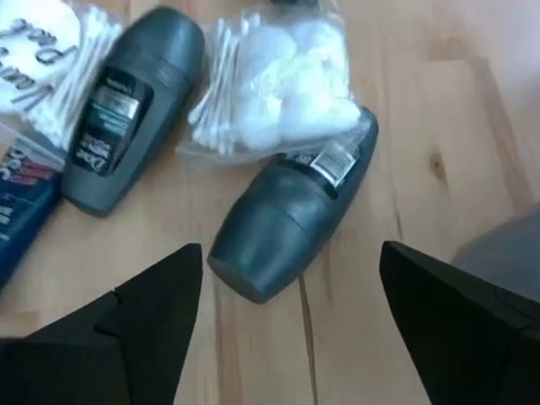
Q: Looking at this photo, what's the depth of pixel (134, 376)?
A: ~6.2 centimetres.
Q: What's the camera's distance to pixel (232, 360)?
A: ~17.5 centimetres.
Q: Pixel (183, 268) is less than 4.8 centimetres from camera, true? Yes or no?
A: No.
